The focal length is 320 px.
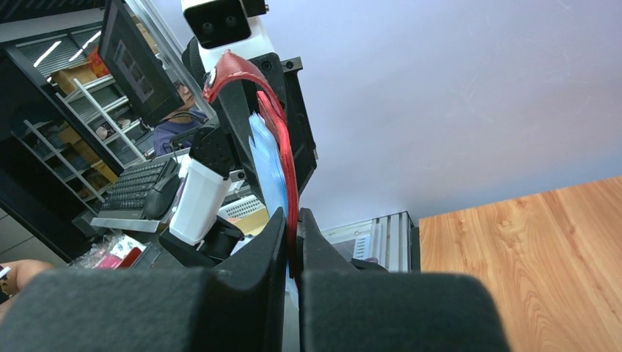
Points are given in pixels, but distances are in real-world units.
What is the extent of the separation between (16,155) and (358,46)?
4.520 m

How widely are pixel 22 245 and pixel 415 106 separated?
4.060 meters

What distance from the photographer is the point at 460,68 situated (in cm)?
57.1

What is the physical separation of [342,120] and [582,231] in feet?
1.529

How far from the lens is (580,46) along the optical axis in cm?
51.0

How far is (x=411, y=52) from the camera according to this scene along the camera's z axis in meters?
0.577

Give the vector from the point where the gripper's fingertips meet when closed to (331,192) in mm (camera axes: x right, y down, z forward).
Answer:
(64, 27, 649)

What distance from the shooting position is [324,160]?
2.456 ft

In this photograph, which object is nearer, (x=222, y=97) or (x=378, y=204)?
(x=222, y=97)

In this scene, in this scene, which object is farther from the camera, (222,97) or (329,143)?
(329,143)

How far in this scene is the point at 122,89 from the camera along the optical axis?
747mm

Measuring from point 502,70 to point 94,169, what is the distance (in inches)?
182.62

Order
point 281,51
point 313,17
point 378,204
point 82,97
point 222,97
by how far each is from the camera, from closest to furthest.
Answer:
point 222,97 < point 313,17 < point 281,51 < point 378,204 < point 82,97

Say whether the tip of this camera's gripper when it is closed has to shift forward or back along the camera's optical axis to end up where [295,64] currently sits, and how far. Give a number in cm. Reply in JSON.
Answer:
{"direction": "forward", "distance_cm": 10.3}

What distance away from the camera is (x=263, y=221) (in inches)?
35.71

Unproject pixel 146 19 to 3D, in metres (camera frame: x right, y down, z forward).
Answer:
(-0.333, -0.319, 0.644)

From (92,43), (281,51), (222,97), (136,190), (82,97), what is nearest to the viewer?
(222,97)

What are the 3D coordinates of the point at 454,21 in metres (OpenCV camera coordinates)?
(0.249, -0.260, 0.534)

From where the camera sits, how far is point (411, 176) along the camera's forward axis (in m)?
0.717

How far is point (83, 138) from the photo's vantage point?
374.7 centimetres

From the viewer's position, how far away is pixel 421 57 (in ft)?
1.896

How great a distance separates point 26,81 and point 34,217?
4.986 feet

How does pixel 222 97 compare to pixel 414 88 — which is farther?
pixel 414 88

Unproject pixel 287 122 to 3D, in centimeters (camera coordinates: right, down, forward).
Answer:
(-1.6, -4.0, 24.5)

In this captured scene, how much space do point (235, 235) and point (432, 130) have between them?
441 mm

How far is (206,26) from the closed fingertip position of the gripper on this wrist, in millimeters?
172

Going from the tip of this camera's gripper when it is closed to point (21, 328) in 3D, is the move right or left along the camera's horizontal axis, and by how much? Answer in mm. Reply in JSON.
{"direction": "left", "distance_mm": 22}
